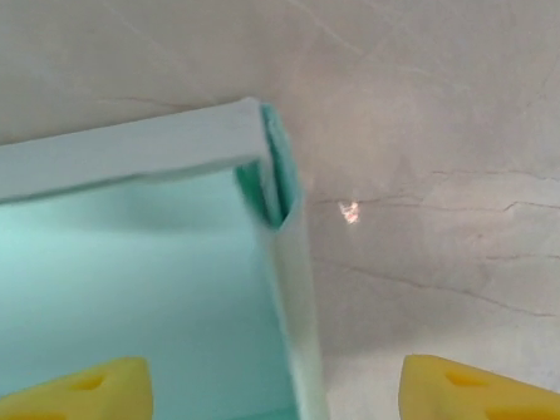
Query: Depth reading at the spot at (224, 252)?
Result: Around 4.8 inches
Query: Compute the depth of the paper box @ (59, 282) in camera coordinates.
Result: Around 4.6 inches
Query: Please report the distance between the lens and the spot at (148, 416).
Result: Around 3.6 inches
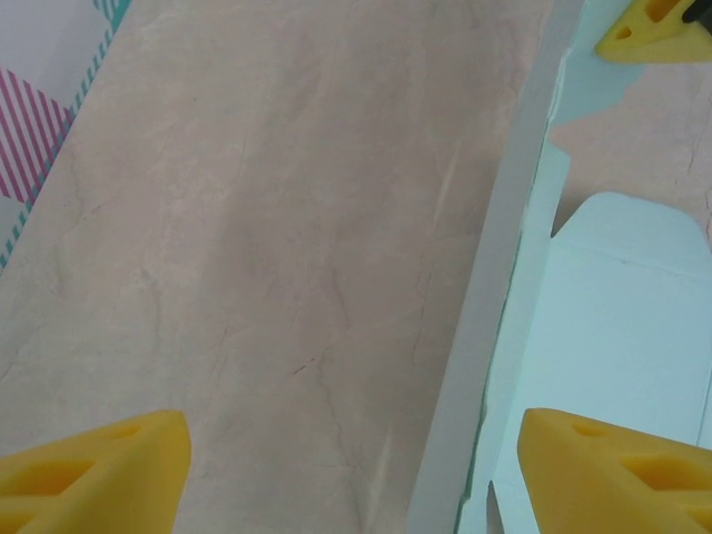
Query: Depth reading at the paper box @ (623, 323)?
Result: Around 10.0 inches
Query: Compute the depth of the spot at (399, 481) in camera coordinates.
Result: Around 10.3 inches
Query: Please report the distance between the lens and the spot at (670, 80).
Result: Around 11.0 inches
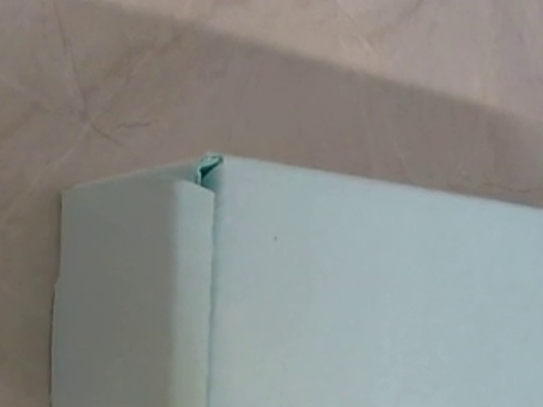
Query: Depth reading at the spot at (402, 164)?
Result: Around 7.5 inches
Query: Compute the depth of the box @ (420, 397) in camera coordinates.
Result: Around 4.8 inches
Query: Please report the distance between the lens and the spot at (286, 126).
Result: Around 6.3 inches
